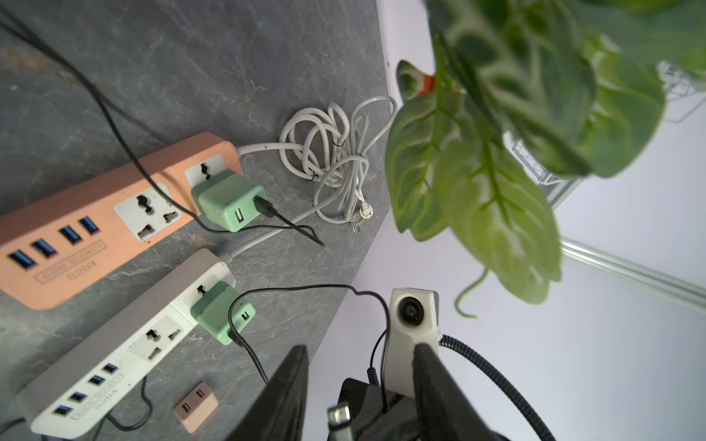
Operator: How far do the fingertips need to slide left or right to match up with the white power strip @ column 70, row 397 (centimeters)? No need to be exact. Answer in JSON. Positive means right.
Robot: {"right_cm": -21}
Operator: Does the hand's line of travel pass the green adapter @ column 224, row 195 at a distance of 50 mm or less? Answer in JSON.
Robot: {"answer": false}
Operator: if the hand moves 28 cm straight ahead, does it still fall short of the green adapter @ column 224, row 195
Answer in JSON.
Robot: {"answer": false}
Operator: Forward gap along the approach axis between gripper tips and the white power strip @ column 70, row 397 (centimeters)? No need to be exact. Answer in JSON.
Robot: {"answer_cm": 5}
